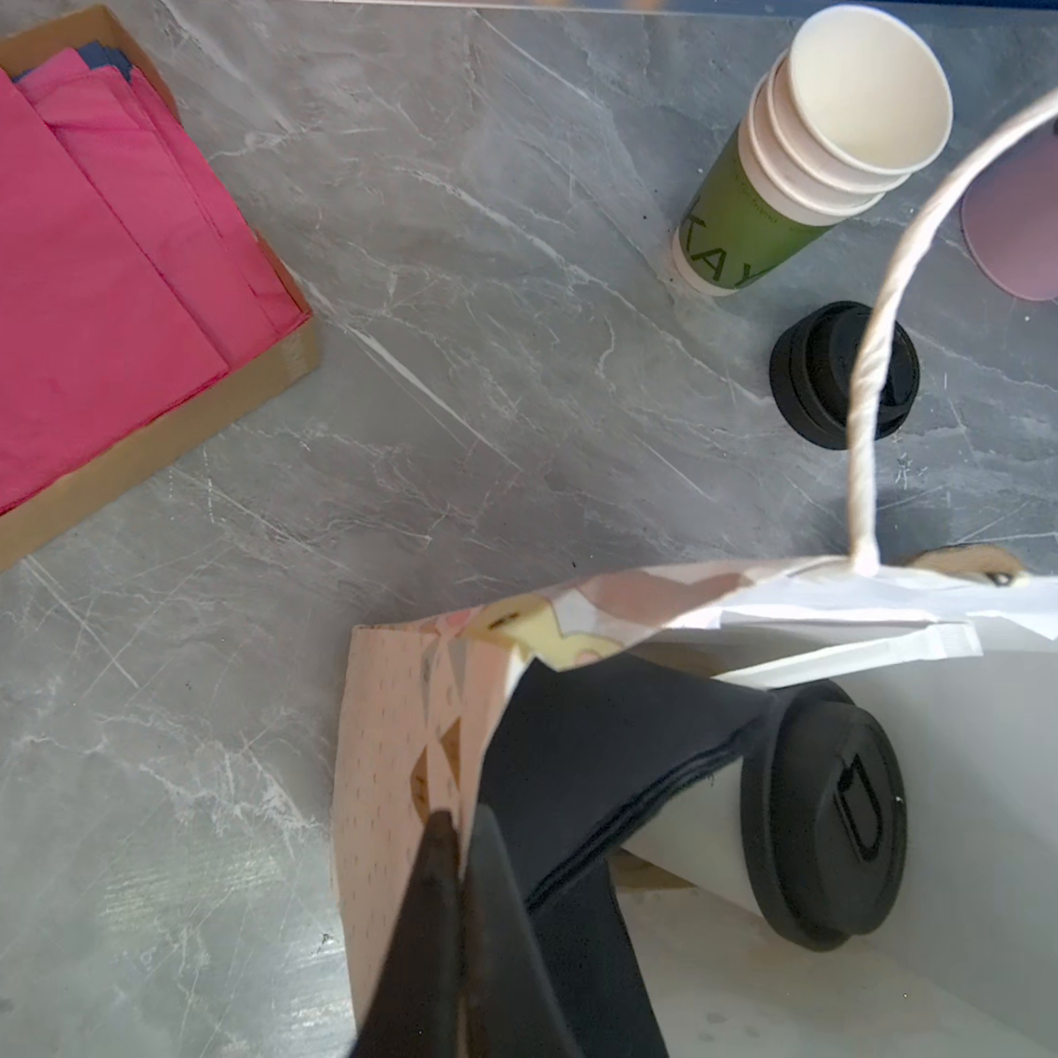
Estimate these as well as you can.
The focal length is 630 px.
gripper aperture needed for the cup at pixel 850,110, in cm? It's about 7.8 cm across.
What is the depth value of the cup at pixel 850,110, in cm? 31.9 cm.
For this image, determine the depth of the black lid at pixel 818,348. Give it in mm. The camera is 402 mm from the black lid at pixel 818,348.
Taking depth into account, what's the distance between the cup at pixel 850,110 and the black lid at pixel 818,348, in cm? It's about 13.1 cm.
